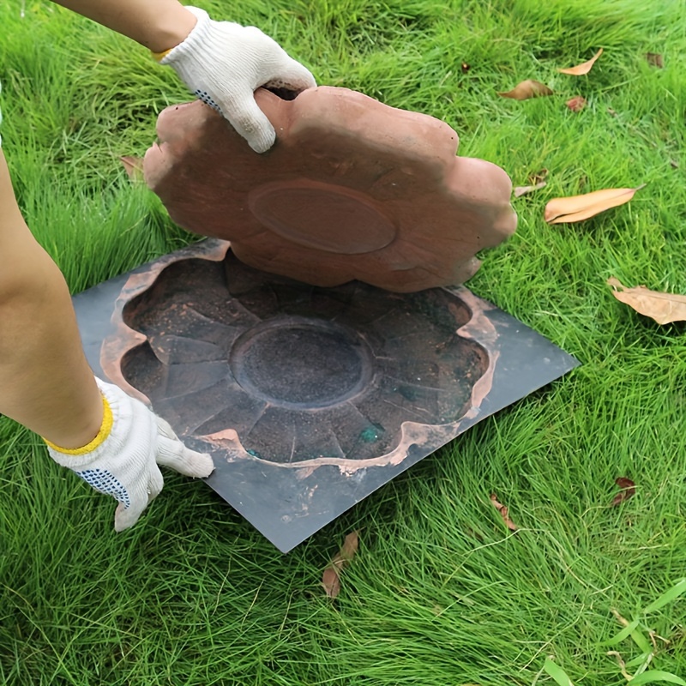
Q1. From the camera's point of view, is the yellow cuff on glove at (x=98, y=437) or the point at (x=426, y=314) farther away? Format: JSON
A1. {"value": "point at (x=426, y=314)"}

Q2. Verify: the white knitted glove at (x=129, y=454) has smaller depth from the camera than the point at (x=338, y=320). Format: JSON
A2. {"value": true}

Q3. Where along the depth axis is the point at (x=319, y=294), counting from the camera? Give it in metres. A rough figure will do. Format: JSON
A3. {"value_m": 1.5}

